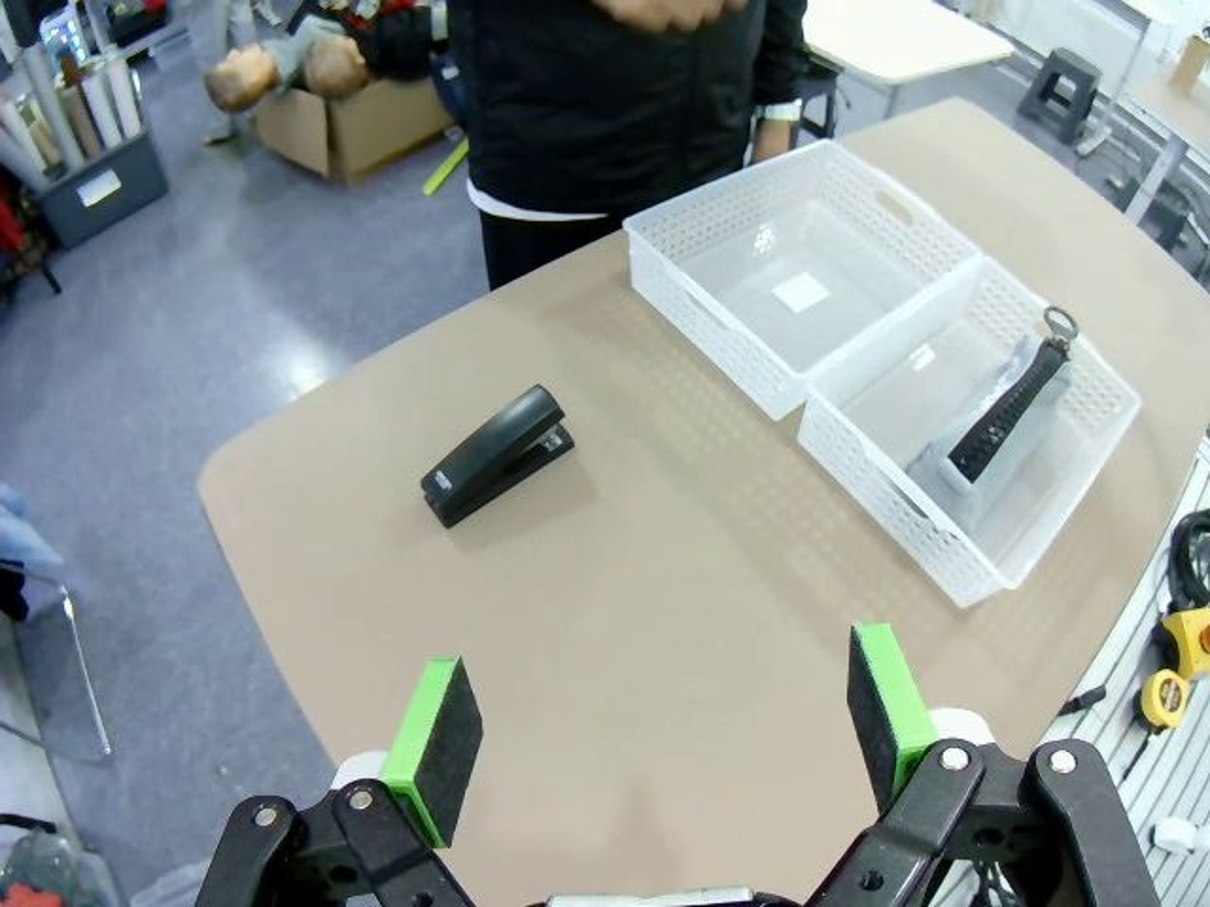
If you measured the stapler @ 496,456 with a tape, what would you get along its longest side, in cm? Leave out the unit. 11.6
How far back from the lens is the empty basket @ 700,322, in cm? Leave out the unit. 55.7
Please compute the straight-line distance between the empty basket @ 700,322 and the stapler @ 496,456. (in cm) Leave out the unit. 20.8
